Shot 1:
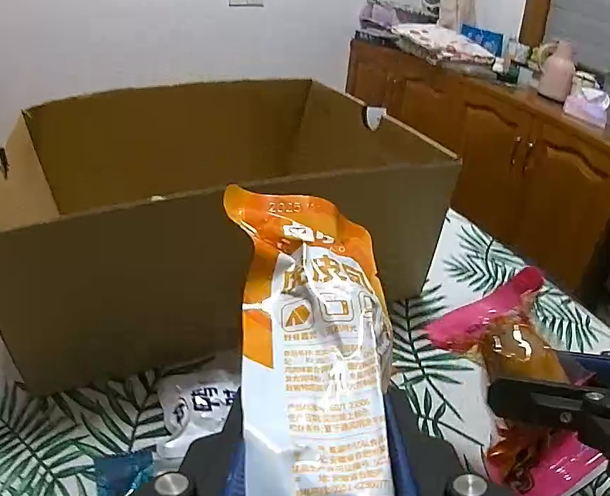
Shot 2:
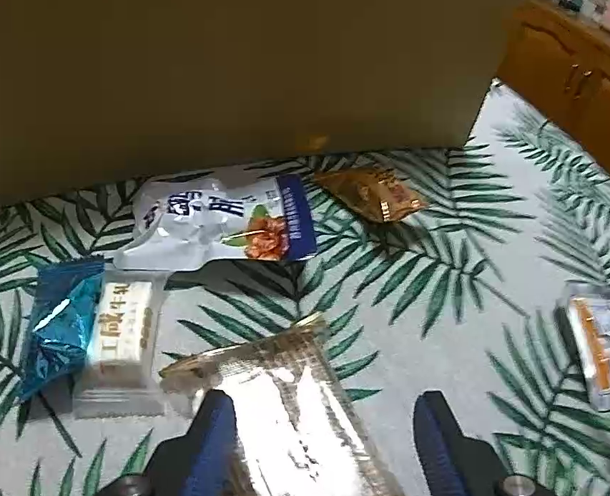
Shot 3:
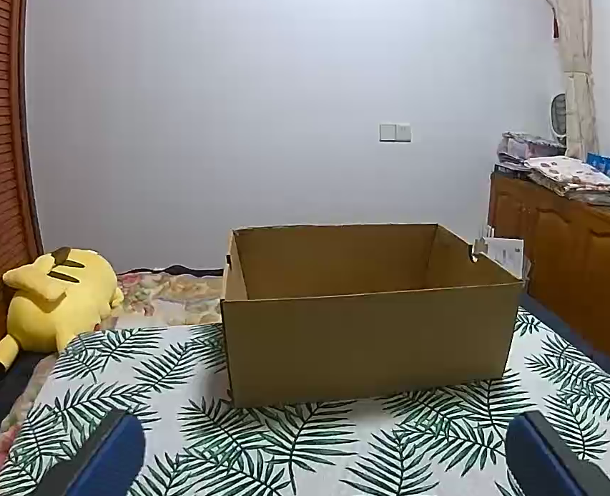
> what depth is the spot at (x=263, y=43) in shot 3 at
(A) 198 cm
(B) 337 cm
A
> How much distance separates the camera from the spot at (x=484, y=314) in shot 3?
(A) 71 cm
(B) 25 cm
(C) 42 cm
C
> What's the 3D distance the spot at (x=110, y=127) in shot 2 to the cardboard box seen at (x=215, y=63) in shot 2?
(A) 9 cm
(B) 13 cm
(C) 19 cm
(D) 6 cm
D
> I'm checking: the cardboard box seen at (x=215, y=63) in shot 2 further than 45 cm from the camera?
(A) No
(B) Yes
A
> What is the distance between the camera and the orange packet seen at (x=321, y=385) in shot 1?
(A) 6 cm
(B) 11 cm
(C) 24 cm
B
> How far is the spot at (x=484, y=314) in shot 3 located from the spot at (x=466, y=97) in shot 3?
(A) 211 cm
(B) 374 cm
A
